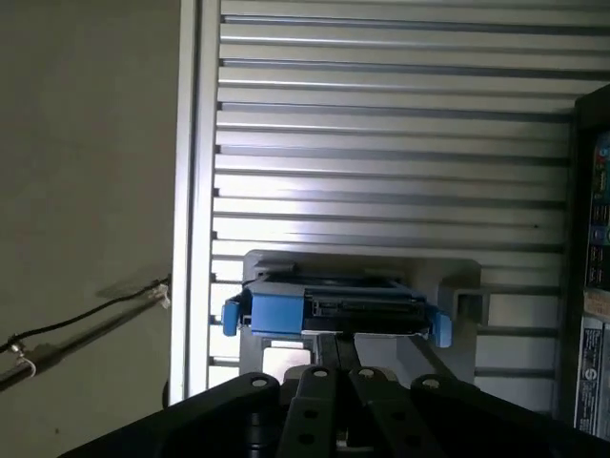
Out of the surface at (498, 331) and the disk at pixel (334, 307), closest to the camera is the disk at pixel (334, 307).
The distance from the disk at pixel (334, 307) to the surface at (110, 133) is 122.5 cm.
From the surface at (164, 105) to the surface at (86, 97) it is 25.9 cm.
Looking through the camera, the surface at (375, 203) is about 35.3 cm away.
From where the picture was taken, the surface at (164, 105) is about 117.7 cm away.
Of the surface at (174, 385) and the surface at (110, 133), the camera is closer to the surface at (174, 385).
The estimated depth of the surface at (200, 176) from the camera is 35.8 cm.
